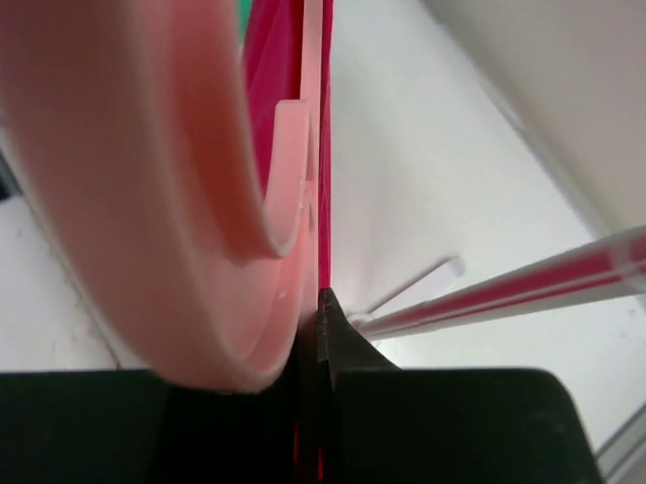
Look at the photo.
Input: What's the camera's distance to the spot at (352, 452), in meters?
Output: 0.030 meters
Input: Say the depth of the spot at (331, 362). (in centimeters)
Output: 8.0 centimeters
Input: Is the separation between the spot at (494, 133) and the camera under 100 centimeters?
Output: Yes
